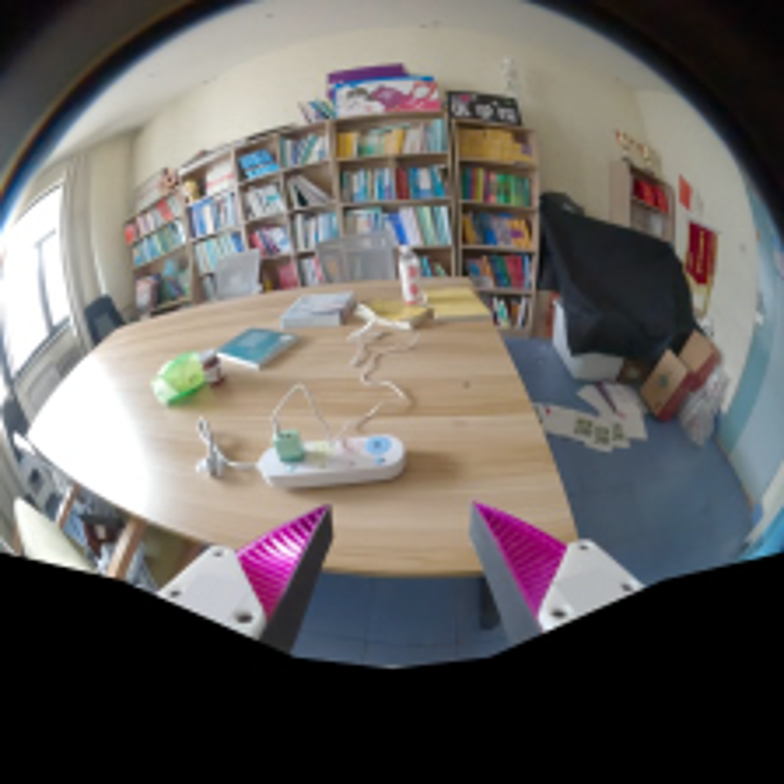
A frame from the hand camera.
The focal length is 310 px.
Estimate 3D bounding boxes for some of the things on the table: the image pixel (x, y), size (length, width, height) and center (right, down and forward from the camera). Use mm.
1. white power strip: [376, 456], [225, 68, 40], [-93, 116, 464] mm

